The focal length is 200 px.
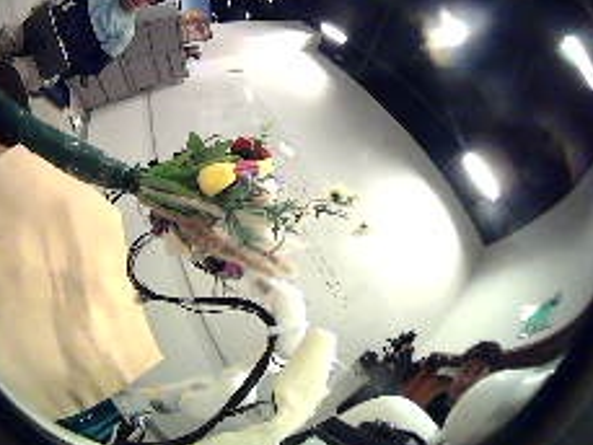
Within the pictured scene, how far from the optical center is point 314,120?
1.918m

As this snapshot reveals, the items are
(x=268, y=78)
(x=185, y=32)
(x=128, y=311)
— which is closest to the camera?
(x=128, y=311)

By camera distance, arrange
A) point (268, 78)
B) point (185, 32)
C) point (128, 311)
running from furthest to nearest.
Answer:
point (268, 78)
point (185, 32)
point (128, 311)

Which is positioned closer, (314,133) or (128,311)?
(128,311)

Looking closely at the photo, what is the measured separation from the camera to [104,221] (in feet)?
2.050

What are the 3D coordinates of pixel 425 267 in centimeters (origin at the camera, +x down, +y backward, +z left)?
(47.7, -166.2, -115.3)

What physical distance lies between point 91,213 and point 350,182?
1826 millimetres

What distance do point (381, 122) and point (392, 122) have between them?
202 millimetres

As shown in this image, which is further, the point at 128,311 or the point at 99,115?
the point at 99,115

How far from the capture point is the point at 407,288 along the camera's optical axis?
1562mm

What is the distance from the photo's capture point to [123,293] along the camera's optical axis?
623 millimetres

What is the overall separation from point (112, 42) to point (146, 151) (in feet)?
3.406

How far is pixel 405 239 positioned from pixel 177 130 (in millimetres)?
2314

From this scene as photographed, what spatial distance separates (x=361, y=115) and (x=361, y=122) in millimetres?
157

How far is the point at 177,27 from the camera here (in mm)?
998

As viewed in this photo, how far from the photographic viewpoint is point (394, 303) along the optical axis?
1.497 meters

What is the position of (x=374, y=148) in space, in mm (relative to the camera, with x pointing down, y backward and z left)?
(-752, -1995, -874)

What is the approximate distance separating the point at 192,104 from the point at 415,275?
2678mm

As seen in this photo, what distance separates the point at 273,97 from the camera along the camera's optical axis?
1.886 metres

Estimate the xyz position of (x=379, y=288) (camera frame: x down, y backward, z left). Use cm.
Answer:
(53.5, -151.4, -63.5)

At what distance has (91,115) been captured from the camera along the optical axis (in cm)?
122.2

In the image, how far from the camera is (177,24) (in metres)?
0.973

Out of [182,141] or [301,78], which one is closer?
[182,141]
